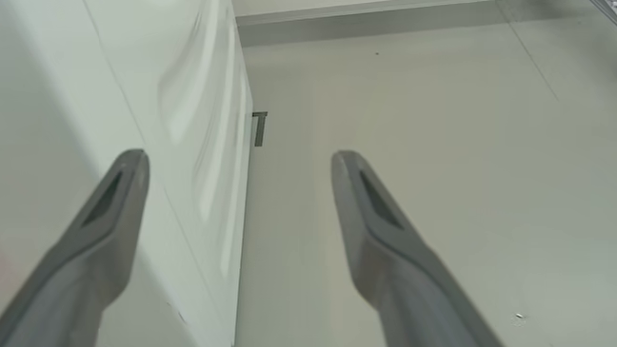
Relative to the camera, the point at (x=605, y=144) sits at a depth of 0.68 m.
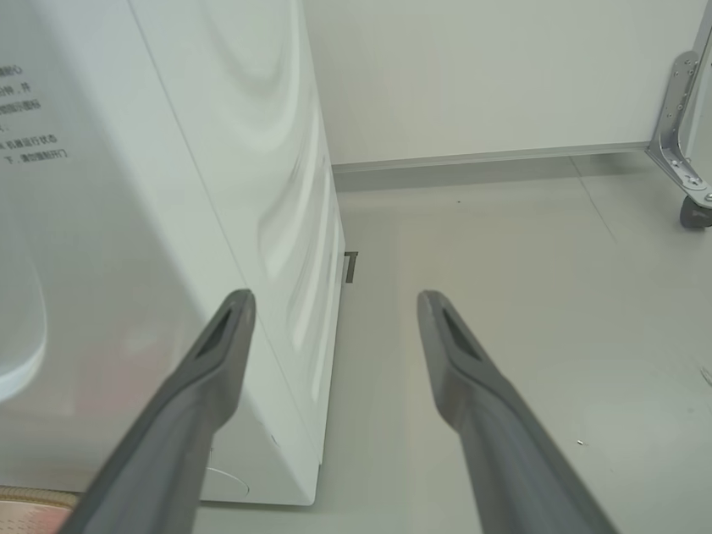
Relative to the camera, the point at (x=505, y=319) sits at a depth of 0.63 m.
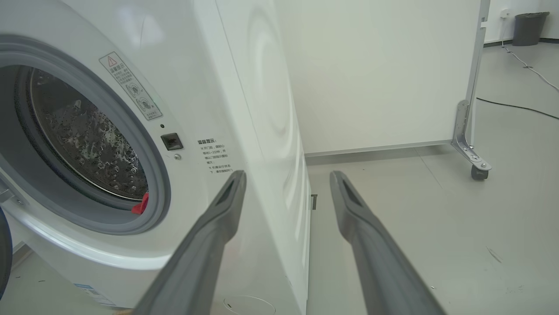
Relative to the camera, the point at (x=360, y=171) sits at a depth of 0.90 m.
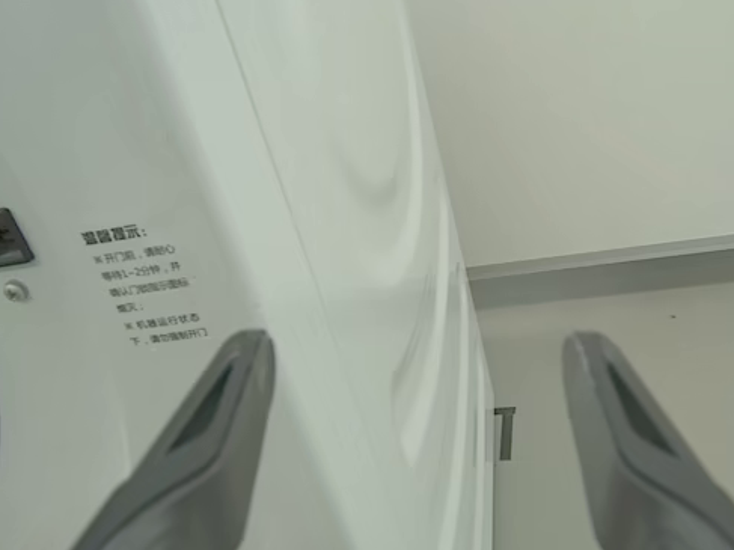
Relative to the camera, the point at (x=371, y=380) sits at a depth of 0.36 m.
